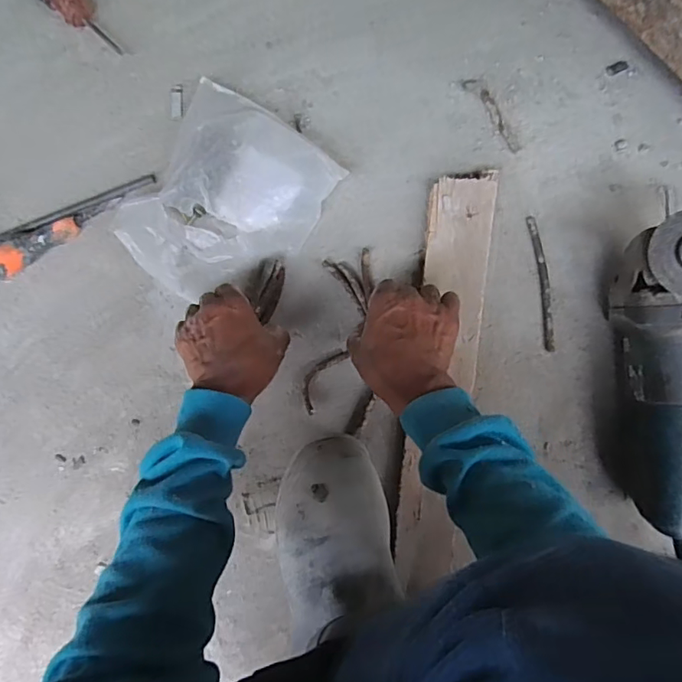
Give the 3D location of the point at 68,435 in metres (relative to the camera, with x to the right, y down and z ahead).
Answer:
(-0.285, 0.099, 0.530)

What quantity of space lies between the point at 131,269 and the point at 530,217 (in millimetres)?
402

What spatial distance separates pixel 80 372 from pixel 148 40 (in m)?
0.345

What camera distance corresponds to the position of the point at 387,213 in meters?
0.528

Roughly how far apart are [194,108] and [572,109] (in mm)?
366

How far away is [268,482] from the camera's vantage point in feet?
1.737

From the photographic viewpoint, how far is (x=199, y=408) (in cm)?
39.9

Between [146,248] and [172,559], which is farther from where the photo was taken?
[146,248]

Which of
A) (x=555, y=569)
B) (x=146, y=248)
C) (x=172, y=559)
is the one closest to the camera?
(x=555, y=569)

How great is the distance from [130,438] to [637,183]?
22.04 inches

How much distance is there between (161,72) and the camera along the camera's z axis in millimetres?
525

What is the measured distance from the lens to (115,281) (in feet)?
1.736

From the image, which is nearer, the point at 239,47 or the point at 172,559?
the point at 172,559

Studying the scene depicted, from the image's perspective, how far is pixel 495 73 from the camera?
52.4 centimetres

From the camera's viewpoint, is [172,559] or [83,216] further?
[83,216]

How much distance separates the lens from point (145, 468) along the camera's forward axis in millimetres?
386

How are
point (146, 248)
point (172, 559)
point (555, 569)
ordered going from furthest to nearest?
point (146, 248) → point (172, 559) → point (555, 569)

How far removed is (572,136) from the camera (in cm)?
52.6

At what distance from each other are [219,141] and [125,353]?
9.11 inches

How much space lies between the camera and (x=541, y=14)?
0.522 m

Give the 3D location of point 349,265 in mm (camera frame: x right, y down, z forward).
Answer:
(6, -74, 527)

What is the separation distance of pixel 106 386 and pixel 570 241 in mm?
485

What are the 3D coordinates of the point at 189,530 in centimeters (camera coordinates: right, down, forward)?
(-10.6, 13.1, 35.7)
